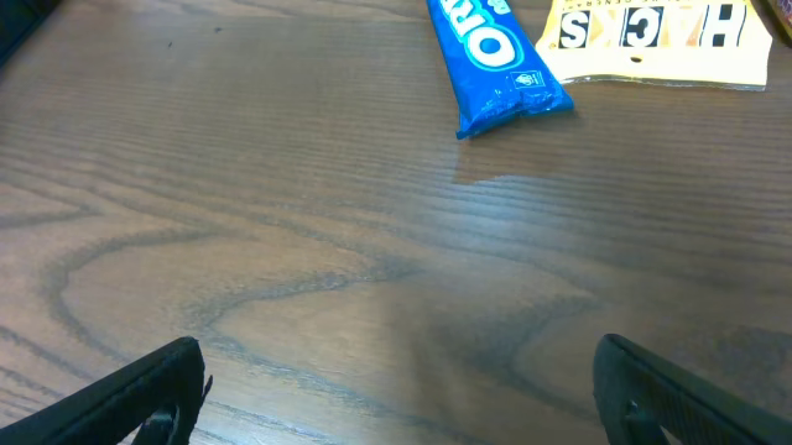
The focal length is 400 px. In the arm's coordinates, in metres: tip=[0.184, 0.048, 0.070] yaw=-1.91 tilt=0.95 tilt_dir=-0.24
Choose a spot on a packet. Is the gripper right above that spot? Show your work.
Packet: at (507, 87)
Where the gripper would land: (419, 401)
Gap right in the image: about 0.049 m
Gap up in the image: about 0.135 m
Image right, in the arm's axes = (cos(yaw), sin(yaw)) = (cos(-1.91), sin(-1.91)) = (-0.333, -0.943)
Image up, in the arm's axes = (-sin(yaw), cos(yaw)) = (0.943, -0.333)
Move = gap right * image right + gap up * image up = 0.049 * (-0.333, -0.943) + 0.135 * (0.943, -0.333) = (0.111, -0.091) m
Goal = tip + move = (0.184, 0.048) + (0.111, -0.091) = (0.295, -0.043) m
Length of the move = sqrt(0.111^2 + (-0.091)^2) = 0.144 m
Lined up (within 0.02 m)? 0.144 >= 0.02, so no
